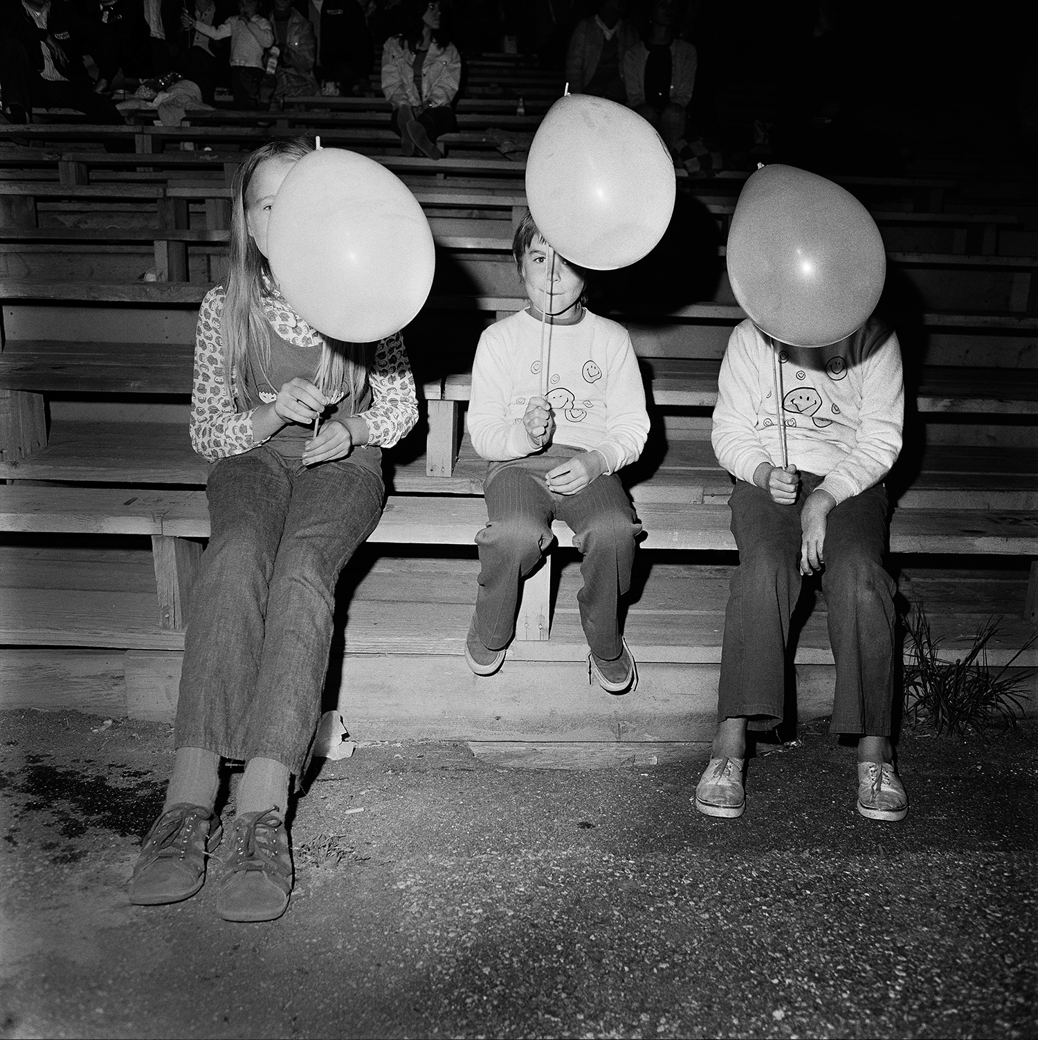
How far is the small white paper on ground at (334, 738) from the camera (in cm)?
219.1
